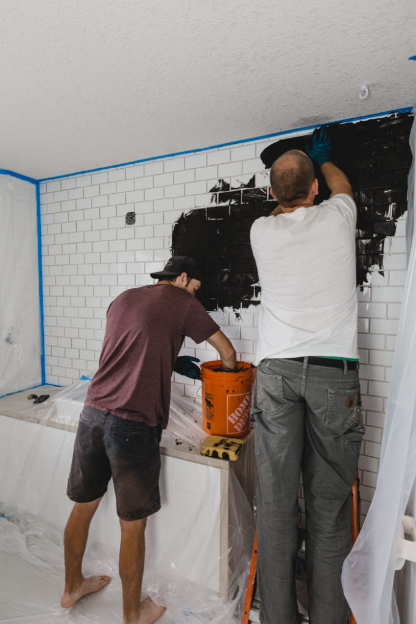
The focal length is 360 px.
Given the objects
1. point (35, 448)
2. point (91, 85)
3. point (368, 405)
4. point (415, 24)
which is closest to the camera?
point (415, 24)

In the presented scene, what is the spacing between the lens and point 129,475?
5.87ft

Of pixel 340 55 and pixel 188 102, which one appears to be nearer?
pixel 340 55

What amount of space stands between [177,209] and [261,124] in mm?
823

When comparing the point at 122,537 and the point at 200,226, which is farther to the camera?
the point at 200,226

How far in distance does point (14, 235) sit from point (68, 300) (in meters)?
0.70

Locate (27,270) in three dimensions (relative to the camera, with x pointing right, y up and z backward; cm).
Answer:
(-161, 37, -324)

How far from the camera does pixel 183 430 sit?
7.59ft

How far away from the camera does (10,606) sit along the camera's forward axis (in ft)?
6.49

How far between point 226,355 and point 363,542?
1086mm

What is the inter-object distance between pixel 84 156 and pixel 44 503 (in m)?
2.53

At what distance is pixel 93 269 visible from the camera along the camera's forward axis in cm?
309

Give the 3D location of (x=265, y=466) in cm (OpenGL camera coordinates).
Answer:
(25, -69, -161)

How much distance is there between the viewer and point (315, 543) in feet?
5.18

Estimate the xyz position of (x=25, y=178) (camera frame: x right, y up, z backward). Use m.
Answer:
(-1.61, 1.18, -3.21)

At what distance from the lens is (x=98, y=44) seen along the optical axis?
57.1 inches

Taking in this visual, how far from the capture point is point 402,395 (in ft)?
3.82

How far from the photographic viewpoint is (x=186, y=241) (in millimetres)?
2629

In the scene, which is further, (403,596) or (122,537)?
(122,537)

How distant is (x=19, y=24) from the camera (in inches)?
52.6

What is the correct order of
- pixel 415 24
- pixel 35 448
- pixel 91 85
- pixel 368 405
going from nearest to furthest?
1. pixel 415 24
2. pixel 91 85
3. pixel 368 405
4. pixel 35 448

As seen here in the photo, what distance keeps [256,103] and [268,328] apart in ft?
3.96

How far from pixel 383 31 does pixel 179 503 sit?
2380 mm
